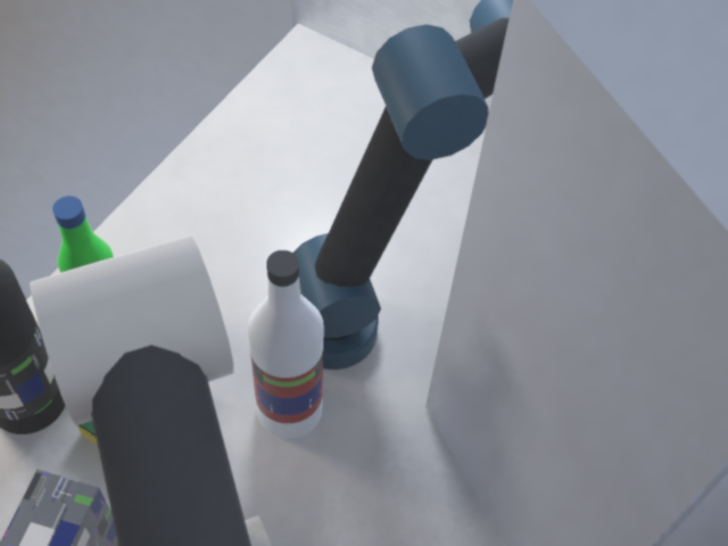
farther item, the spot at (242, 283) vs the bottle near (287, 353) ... spot at (242, 283)
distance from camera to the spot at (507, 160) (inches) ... 29
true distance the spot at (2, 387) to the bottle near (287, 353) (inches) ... 12
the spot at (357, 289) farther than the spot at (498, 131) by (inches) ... 13
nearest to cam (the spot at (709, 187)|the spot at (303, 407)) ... spot at (709, 187)
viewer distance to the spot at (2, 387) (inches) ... 40
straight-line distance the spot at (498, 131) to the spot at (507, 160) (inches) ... 1
